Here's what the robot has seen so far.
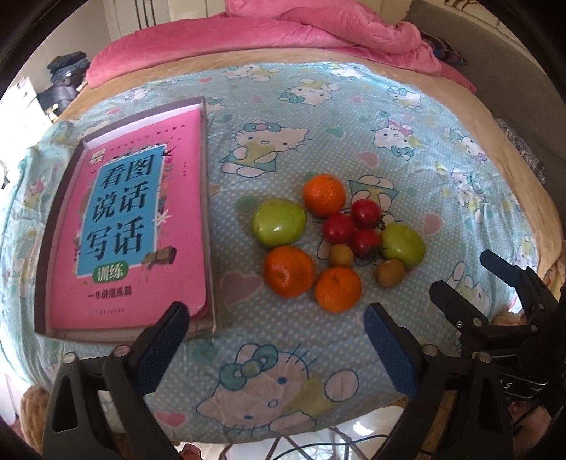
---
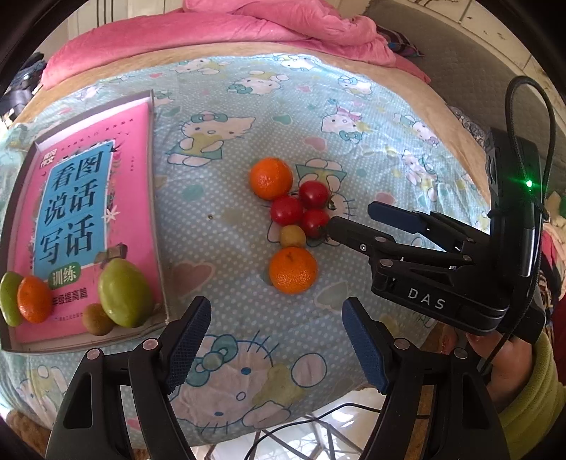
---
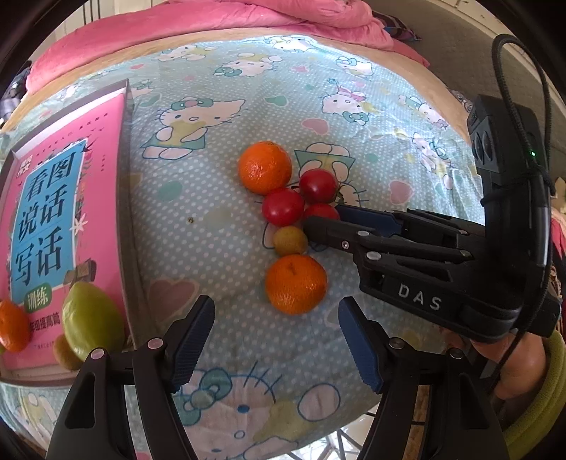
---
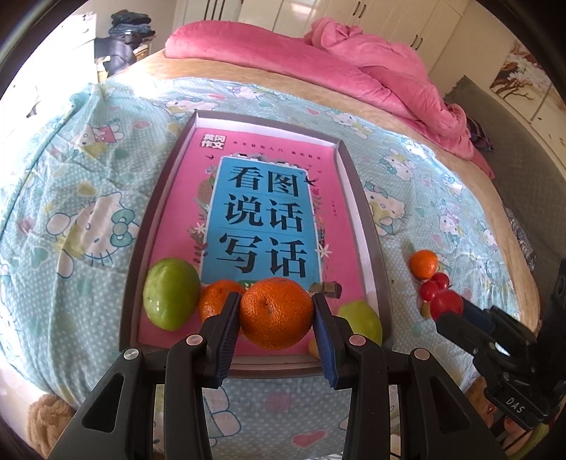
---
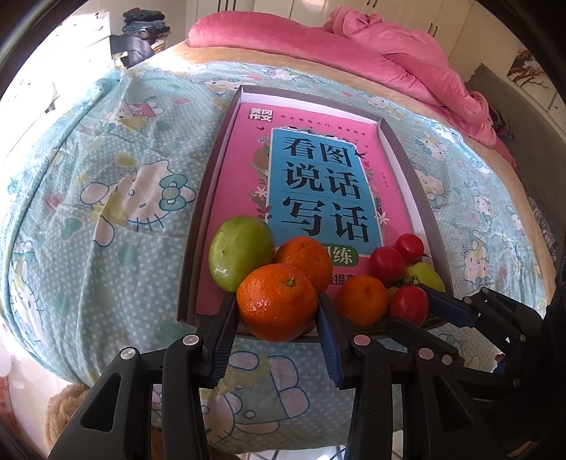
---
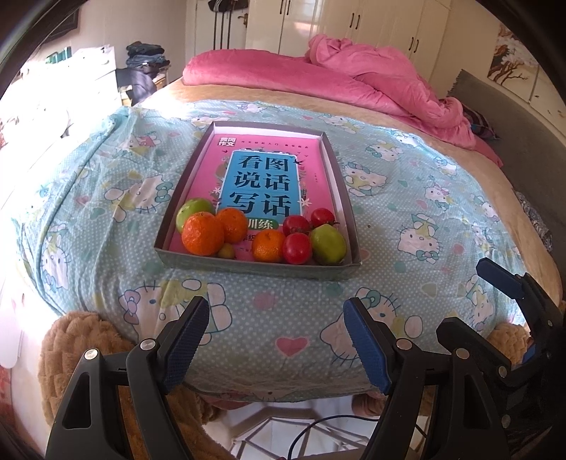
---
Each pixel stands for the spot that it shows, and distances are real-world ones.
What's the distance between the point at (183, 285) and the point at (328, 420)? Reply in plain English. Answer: Somewhere around 60.6 centimeters.
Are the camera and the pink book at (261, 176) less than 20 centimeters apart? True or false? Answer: False
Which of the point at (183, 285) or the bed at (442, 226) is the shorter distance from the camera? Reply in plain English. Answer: The point at (183, 285) is the nearer one.
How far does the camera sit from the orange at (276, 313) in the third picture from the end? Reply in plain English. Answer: 9.8 centimeters from the camera.
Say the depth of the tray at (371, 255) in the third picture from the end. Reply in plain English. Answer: The depth is 22.0 centimeters.
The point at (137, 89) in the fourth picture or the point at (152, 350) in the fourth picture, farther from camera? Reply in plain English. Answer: The point at (137, 89) in the fourth picture is more distant.
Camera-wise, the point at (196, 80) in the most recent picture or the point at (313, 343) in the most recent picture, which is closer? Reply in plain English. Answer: I'd say the point at (313, 343) in the most recent picture.
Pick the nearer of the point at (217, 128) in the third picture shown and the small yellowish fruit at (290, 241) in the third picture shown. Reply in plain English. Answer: That would be the small yellowish fruit at (290, 241) in the third picture shown.
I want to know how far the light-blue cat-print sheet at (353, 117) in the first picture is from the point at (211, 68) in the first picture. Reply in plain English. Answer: 34.1 centimeters or so.
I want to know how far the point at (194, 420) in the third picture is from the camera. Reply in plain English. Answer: 9.7 centimeters or so.
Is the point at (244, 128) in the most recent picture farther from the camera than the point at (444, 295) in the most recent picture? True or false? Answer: True
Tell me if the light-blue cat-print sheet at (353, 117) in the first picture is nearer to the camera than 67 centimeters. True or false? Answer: True
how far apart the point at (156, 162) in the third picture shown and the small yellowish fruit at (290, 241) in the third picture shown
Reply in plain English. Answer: Around 13.6 centimeters.
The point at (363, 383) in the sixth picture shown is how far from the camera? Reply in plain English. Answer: The depth is 22.3 centimeters.
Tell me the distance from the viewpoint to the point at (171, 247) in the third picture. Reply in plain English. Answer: 13.9 centimeters, roughly.
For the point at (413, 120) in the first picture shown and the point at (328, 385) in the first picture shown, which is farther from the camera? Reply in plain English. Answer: That's the point at (413, 120) in the first picture shown.
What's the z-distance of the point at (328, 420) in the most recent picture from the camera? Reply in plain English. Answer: I'd say 47.9 centimeters.
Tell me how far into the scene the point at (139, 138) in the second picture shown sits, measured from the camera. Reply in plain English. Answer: That's 20.3 centimeters.
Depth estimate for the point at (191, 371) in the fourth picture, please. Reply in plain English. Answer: Roughly 6.0 centimeters from the viewpoint.
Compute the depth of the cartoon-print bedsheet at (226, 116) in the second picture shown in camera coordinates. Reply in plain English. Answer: Roughly 25.8 centimeters from the viewpoint.
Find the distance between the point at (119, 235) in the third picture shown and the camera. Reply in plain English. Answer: The point at (119, 235) in the third picture shown sits about 10.2 centimeters away.
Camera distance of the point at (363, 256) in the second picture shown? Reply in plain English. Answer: 20.5 centimeters, roughly.
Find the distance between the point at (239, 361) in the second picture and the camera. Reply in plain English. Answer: Roughly 14.5 centimeters.
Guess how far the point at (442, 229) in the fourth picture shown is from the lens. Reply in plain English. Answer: Estimated at 34.1 centimeters.
